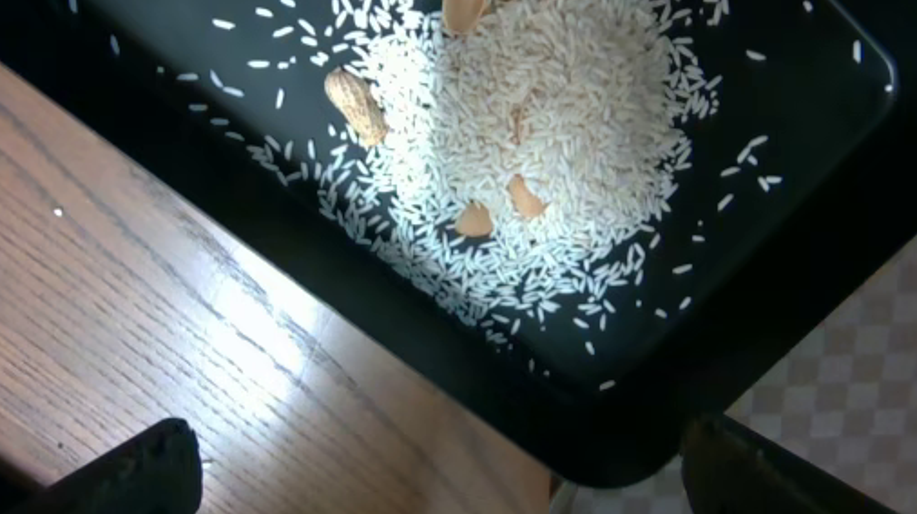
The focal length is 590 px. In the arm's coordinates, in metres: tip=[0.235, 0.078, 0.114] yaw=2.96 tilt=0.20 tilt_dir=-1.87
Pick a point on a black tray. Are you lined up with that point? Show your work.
Black tray: at (859, 149)
Spot straight below the gripper: (427, 245)
Offset right in the picture ≈ 0.151 m
Offset up in the picture ≈ 0.038 m
Picture right, in the arm's axes = (cos(yaw), sin(yaw)) = (cos(2.96), sin(2.96)) = (-0.984, 0.181)
Picture up, in the arm's axes = (-sin(yaw), cos(yaw)) = (-0.181, -0.984)
Move = offset right × picture right + offset up × picture up = 0.151 × (-0.984, 0.181) + 0.038 × (-0.181, -0.984) = (-0.155, -0.010) m
Goal = tip + move = (0.235, 0.078) + (-0.155, -0.010) = (0.080, 0.068) m
Distance to move = √((-0.155)² + (-0.010)²) = 0.155 m
Lined up (within 0.02 m)? 0.155 ≥ 0.02, so no
